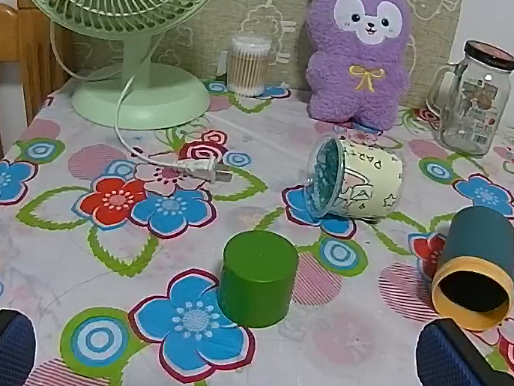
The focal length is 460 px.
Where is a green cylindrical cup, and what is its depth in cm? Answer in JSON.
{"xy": [258, 279], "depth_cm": 27.9}
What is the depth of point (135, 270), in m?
0.336
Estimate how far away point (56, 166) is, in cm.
43.7
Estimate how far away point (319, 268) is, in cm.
35.5
